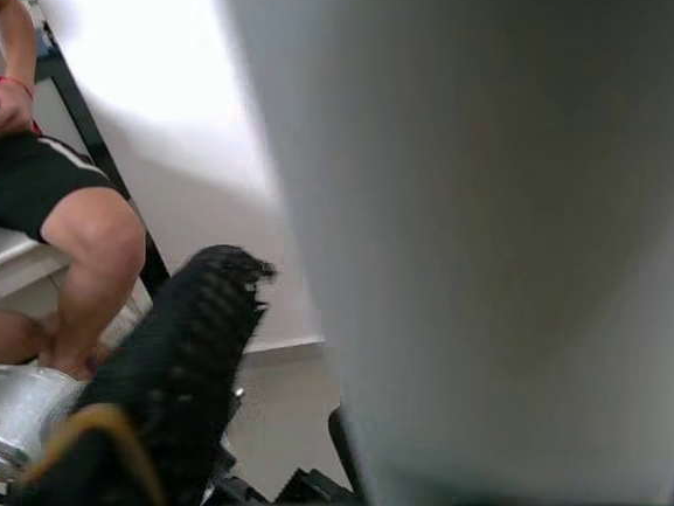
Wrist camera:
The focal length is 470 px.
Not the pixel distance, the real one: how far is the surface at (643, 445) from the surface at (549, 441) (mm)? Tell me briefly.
Around 15mm, point to point.

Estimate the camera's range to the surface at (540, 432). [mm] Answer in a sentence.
It's 62mm away.

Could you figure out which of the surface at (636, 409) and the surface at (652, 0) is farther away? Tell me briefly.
The surface at (636, 409), I'd say.

